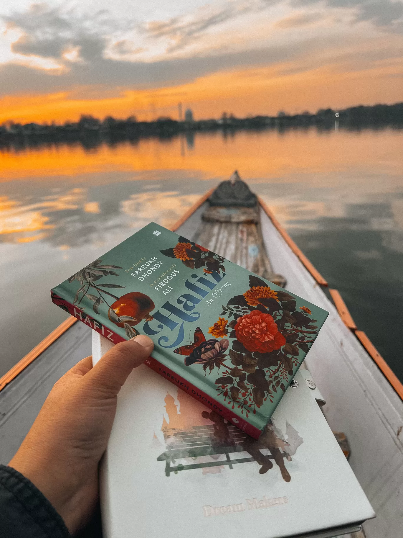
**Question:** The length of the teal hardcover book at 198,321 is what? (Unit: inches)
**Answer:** 7.0

